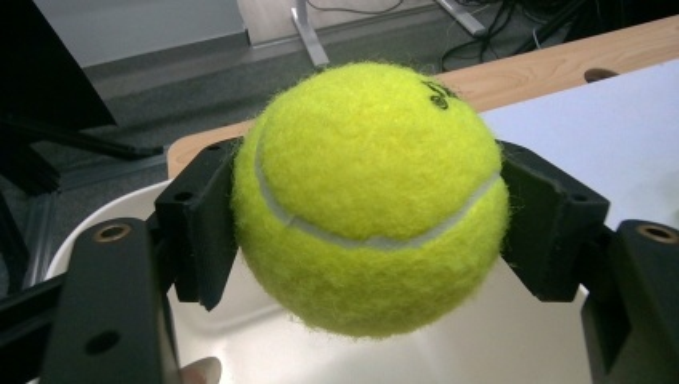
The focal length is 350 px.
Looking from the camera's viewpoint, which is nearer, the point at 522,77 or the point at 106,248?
the point at 106,248

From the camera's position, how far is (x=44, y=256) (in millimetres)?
1030

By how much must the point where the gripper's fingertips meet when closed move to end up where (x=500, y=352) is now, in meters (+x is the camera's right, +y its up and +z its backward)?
(0.092, -0.102, -0.100)

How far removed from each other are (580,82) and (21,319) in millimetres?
565

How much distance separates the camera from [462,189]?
3.07 inches

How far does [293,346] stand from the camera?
24.9cm

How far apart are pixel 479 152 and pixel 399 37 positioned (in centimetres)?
179.6

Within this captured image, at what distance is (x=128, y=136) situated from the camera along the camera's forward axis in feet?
4.315

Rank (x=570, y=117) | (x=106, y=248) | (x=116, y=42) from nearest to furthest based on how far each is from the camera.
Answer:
(x=106, y=248)
(x=570, y=117)
(x=116, y=42)

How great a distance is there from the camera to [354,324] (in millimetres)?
82

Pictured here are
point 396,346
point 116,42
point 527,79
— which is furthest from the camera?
point 116,42

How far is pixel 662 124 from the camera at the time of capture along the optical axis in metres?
0.374

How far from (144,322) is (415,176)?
5.6cm

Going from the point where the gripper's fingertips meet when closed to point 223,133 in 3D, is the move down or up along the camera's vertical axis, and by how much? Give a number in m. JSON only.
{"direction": "up", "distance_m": 0.064}

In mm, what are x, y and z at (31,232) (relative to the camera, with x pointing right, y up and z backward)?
(-961, -127, -1075)

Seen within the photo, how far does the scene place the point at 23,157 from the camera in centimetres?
106.7

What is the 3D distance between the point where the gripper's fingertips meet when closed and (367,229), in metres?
0.036

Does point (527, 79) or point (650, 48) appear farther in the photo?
point (650, 48)

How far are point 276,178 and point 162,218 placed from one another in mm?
27

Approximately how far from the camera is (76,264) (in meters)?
0.064

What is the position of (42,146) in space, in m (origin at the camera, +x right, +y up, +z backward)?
(-1.101, 0.170, -1.278)

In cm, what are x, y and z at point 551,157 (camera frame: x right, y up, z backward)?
(21.4, 3.5, -34.8)

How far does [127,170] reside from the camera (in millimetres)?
1222

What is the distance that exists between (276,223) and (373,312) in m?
0.030

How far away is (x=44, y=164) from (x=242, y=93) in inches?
28.62

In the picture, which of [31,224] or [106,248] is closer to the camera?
[106,248]

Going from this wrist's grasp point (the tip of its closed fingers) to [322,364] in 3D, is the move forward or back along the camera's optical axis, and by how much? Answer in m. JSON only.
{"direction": "forward", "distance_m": 0.135}
